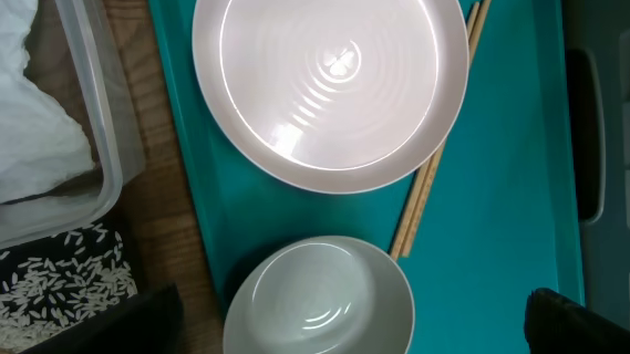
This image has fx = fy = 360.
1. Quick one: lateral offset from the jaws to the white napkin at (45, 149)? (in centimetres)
17.7 to the left
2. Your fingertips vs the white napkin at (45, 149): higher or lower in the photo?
lower
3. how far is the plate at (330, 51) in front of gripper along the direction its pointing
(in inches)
7.6
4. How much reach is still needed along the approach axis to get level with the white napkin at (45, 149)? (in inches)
4.6
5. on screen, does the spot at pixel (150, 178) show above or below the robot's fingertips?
above
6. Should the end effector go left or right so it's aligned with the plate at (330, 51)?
left
